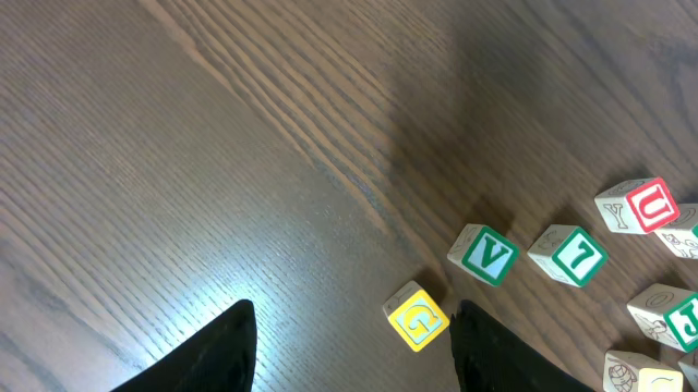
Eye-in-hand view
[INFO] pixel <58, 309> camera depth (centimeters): 24.5
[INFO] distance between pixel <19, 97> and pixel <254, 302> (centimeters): 22.3
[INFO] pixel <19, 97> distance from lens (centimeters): 25.0
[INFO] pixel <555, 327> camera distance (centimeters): 26.0
